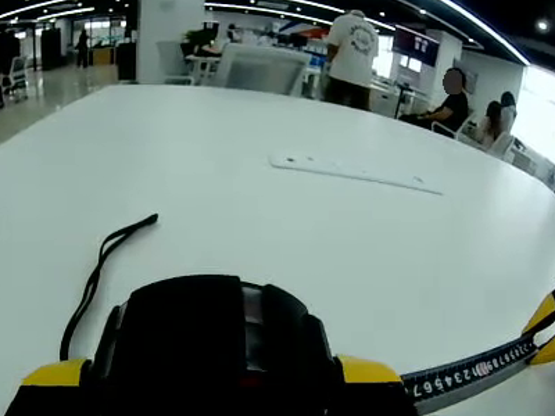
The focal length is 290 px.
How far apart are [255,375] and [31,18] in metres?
6.766

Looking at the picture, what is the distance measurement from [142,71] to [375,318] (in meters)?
5.341

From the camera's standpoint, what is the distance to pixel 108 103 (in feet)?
1.809

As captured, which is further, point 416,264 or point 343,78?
point 343,78

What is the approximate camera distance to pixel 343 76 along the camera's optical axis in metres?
2.395

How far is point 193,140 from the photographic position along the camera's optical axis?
41.0 centimetres

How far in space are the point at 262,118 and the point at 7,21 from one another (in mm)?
6447

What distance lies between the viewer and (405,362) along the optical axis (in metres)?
0.163

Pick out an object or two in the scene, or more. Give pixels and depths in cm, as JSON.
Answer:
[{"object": "black tape measure case", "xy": [214, 372], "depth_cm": 6.8}]

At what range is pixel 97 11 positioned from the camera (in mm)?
3992

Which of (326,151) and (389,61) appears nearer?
(326,151)

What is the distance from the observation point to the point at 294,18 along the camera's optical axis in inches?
206.61

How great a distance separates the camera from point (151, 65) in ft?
14.087

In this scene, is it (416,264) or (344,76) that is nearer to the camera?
(416,264)

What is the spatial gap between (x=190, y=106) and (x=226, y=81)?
0.467 meters

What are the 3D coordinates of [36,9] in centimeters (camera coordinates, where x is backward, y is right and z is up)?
(-326.7, -436.0, 402.4)

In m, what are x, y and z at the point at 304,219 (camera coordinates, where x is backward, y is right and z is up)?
(-0.282, 0.026, -0.011)

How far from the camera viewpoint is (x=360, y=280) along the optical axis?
8.81 inches
